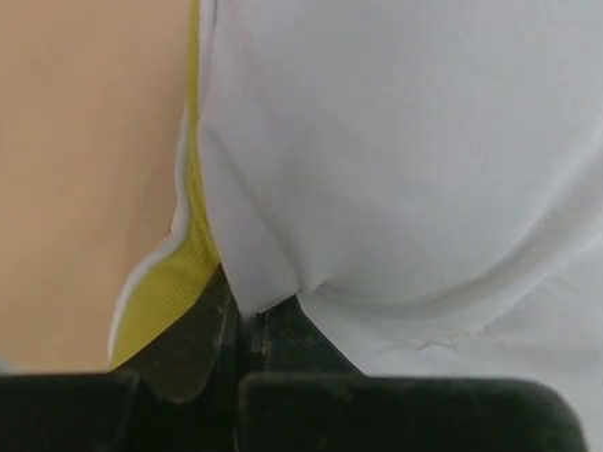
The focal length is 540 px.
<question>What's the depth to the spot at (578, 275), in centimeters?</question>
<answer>About 15 cm.</answer>
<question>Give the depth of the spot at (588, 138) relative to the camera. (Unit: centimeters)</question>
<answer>Depth: 14 cm.</answer>
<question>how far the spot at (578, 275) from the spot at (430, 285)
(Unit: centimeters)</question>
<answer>Around 4 cm, point to point.</answer>
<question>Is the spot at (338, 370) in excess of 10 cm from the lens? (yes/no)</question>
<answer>no</answer>
